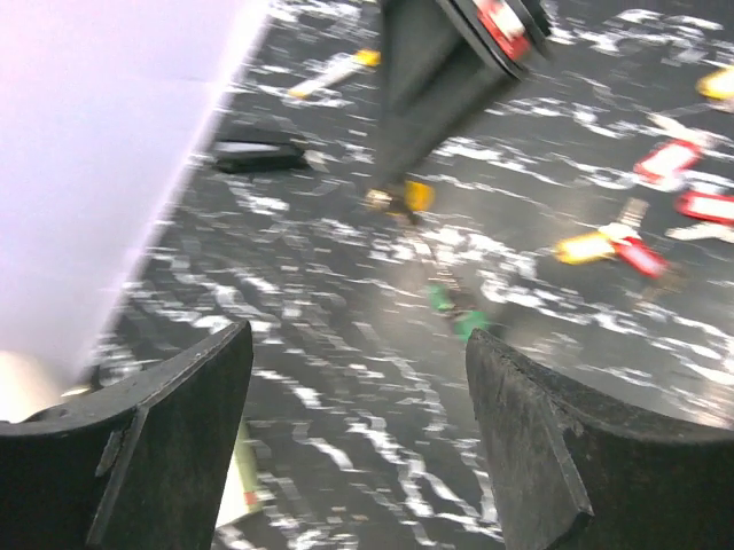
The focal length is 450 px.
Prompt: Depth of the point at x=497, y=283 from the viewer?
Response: It's 44.0 cm away.

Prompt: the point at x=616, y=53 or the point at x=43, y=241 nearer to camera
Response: I'd say the point at x=616, y=53.

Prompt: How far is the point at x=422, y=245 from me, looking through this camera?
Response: Estimated at 47.4 cm.

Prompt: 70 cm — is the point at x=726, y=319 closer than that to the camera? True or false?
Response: true

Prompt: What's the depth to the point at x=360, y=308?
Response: Maybe 49.7 cm.

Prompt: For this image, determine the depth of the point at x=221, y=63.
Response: Roughly 67.5 cm from the viewpoint.

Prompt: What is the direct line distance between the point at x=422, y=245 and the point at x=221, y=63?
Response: I get 44.7 cm.

